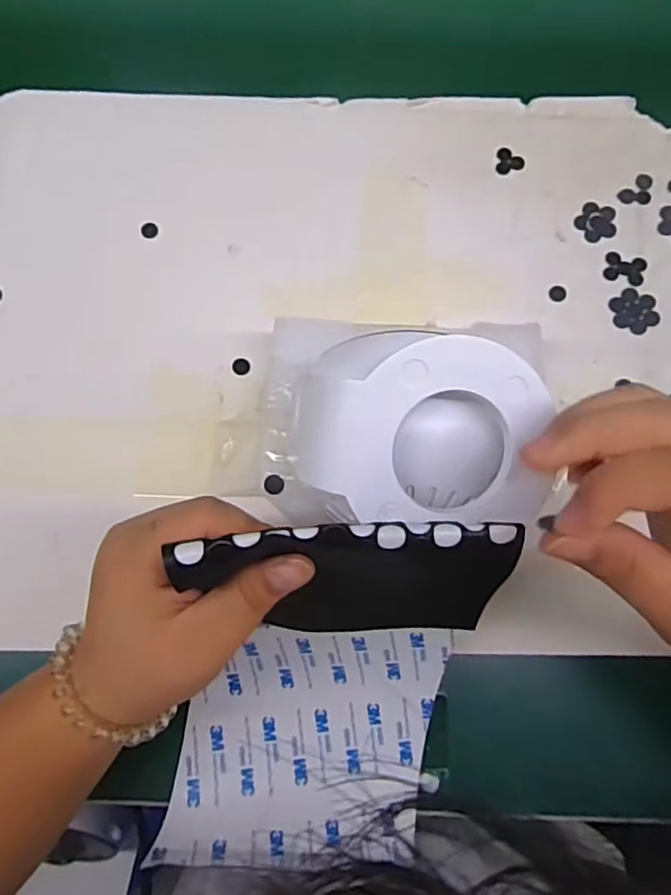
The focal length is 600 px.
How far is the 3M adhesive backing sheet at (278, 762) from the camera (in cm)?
30.2
